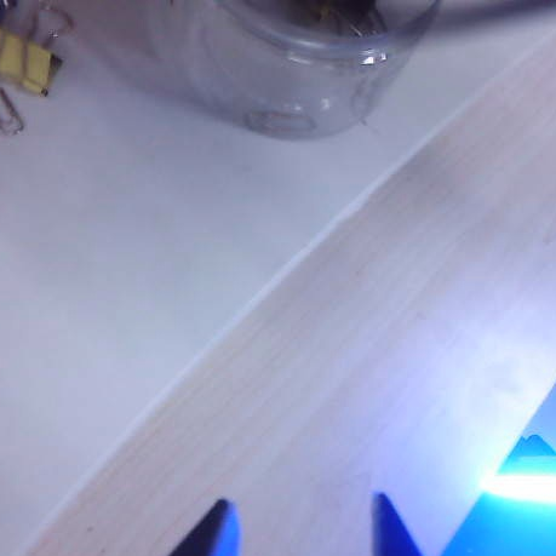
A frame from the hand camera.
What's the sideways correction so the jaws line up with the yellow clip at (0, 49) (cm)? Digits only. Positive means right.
-12
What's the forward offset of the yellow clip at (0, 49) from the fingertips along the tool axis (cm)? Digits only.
15
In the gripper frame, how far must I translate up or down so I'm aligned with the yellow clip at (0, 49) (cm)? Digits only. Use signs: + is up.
+6
